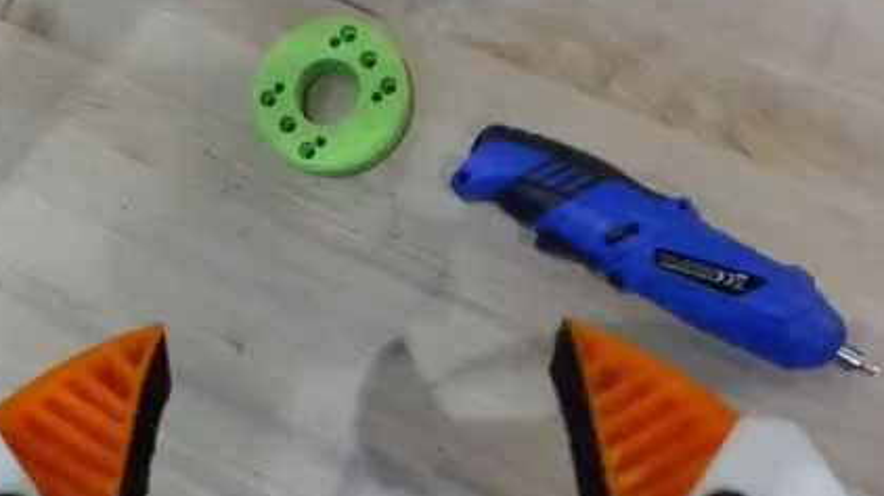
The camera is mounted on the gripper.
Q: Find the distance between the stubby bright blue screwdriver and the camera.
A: 37.5 centimeters.
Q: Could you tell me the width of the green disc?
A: 8.7 centimeters.
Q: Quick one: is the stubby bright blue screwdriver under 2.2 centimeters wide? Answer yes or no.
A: No.
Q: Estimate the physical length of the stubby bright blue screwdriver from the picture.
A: 19.7 centimeters.
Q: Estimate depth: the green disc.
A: 42.9 centimeters.
